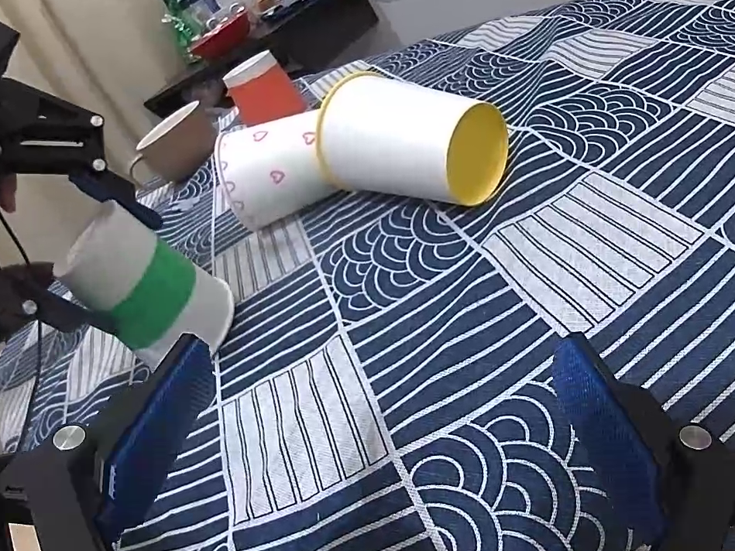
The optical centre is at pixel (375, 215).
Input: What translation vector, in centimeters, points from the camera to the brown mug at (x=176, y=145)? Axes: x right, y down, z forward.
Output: (-23.4, -7.9, 52.5)
